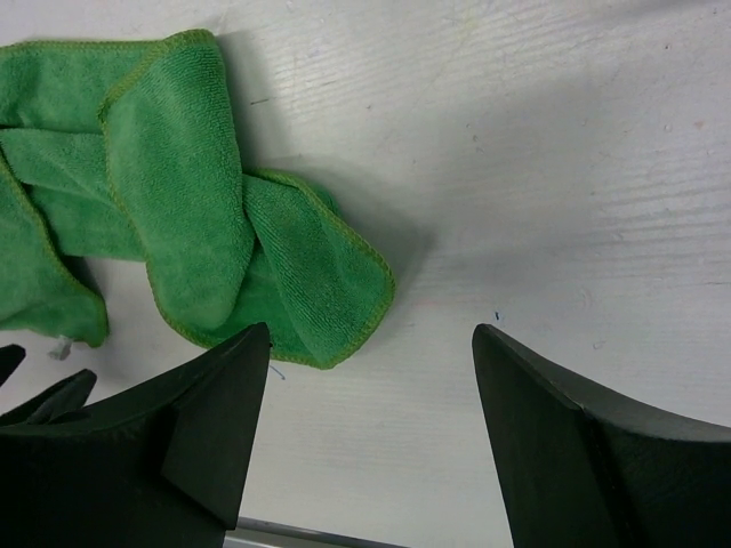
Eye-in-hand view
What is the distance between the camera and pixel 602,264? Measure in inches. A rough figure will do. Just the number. 7
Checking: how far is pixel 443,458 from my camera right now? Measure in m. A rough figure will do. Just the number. 0.24
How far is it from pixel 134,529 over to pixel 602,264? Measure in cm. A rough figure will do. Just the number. 17
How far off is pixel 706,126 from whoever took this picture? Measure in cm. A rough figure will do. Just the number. 15
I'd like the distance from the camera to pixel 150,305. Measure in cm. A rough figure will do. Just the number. 28
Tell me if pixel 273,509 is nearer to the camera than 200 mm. no
